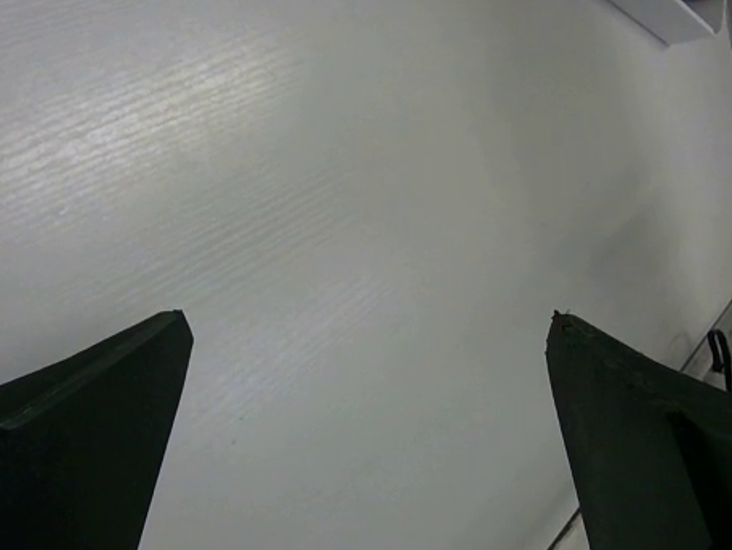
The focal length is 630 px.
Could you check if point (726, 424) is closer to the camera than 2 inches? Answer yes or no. No
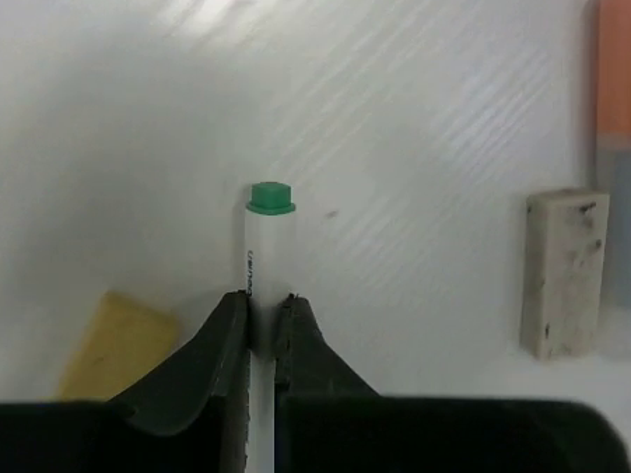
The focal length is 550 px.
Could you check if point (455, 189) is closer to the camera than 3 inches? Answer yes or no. No
